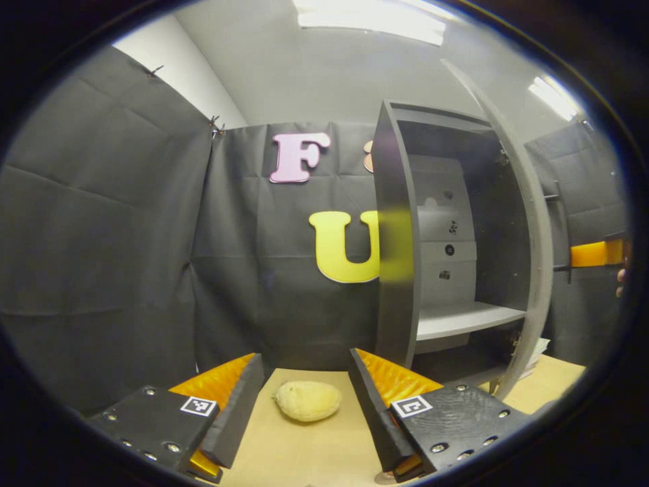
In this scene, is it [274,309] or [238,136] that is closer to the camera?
[274,309]

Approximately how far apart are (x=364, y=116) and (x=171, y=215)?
8.691ft

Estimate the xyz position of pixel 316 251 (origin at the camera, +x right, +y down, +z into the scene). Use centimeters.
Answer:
(-3.1, 3.9, 87.4)

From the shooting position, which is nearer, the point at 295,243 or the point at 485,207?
the point at 485,207

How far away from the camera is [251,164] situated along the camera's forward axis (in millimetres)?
978

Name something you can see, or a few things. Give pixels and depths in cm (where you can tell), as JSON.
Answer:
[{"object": "light wooden worktop", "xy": [307, 452]}, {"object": "tall dark grey cabinet", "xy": [395, 236], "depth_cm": 54.1}]

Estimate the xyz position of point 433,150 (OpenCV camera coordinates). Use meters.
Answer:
(0.426, -0.404, 0.690)

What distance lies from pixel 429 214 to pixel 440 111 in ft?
1.375

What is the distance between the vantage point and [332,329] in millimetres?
815

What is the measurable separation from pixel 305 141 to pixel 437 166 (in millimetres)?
677

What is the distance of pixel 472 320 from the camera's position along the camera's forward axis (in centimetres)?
43.6

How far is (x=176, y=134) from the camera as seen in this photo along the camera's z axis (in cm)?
73.5

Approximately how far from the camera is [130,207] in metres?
0.522

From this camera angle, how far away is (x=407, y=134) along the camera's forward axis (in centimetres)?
57.0

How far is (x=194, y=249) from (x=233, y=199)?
1.060 ft

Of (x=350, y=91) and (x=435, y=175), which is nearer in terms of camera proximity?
(x=435, y=175)

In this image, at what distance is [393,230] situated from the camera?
1.822 ft

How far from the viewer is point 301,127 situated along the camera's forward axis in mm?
1062
